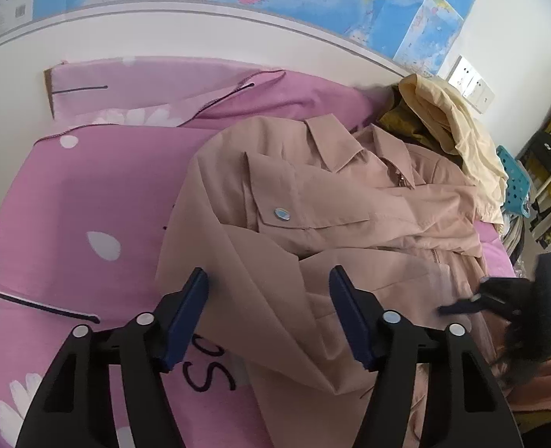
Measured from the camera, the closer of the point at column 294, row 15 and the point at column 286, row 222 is the point at column 286, row 222.
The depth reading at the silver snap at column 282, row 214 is 19.5 centimetres.
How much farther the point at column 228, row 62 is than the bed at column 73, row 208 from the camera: 12.5 centimetres.
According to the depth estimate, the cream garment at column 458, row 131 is 28.9 centimetres from the camera.
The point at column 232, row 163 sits 21.1 centimetres from the camera.
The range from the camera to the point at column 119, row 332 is 6.7 centimetres.
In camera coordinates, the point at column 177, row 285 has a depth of 13.1 centimetres.
